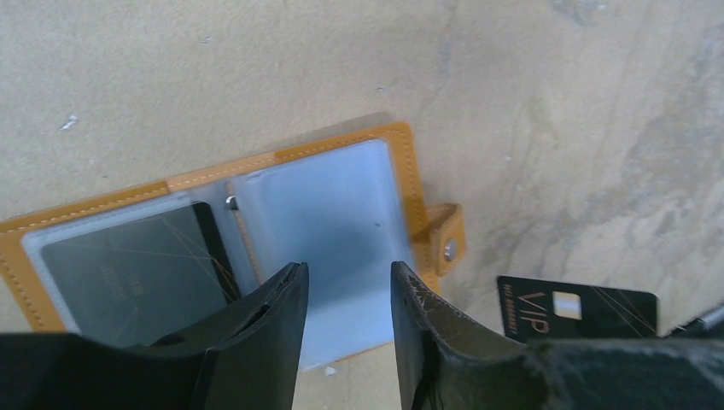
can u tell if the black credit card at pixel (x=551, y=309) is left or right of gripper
right

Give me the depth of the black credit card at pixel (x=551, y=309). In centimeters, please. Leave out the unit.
14.3

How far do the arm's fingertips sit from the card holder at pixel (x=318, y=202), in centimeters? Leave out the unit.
3.0

